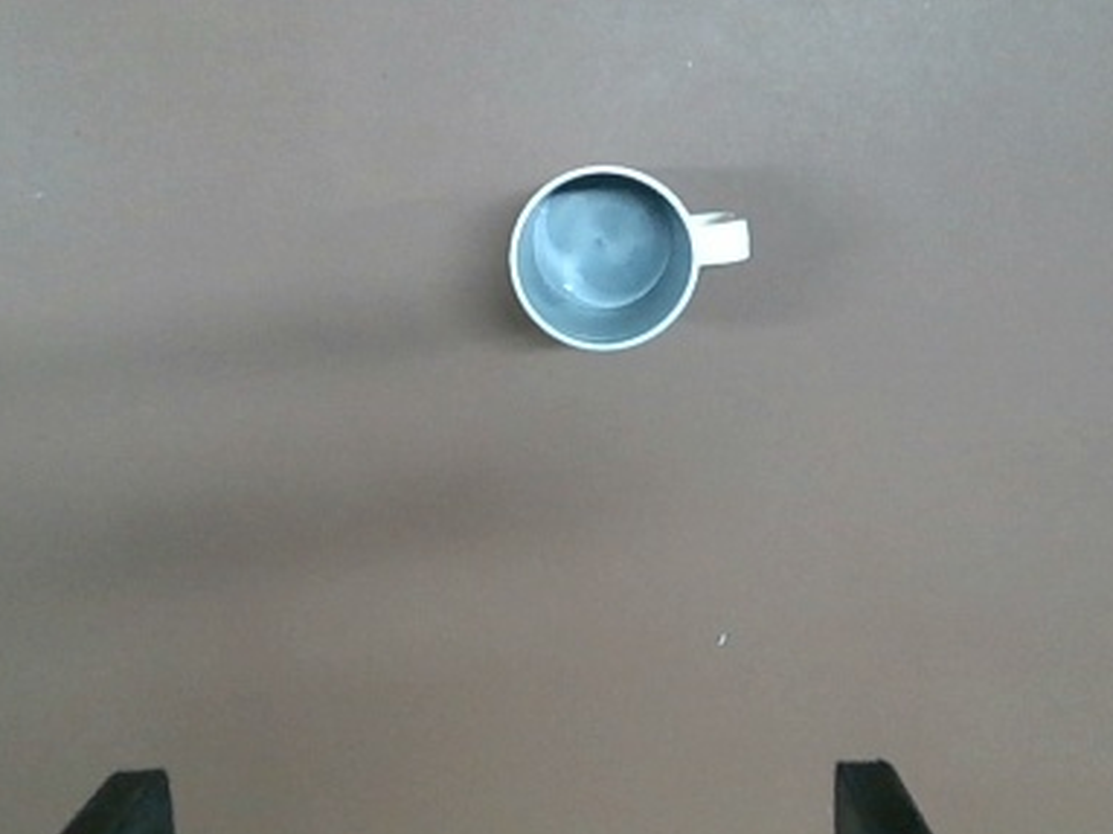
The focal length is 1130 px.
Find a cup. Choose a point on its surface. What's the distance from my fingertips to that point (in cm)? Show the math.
Where the fingertips would meet: at (508, 783), depth ≈ 16.4 cm
Cup: at (611, 251), depth ≈ 58.2 cm
Forward = object depth - fingertip depth = 58.2 - 16.4 = 41.8 cm
Right of the fingertips ≈ 2.6 cm
Down from the fingertips ≈ -12.3 cm
Total distance = √(forward² + right² + down²) = √(41.8² + 2.6² + (-12.3)²) = 43.6 cm
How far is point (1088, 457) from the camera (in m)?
0.605
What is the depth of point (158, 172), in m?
0.584
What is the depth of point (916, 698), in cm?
63.6
